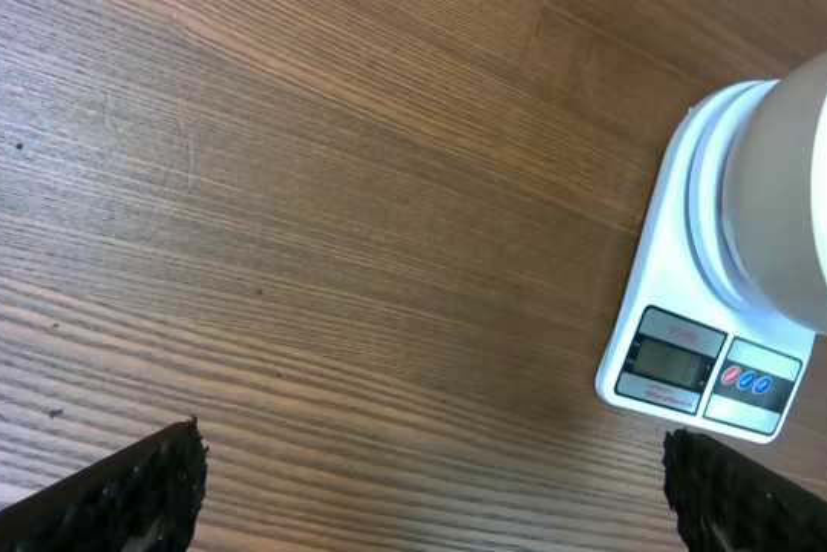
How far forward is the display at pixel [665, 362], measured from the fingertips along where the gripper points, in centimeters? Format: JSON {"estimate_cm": 17}
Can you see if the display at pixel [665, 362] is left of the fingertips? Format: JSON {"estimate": false}
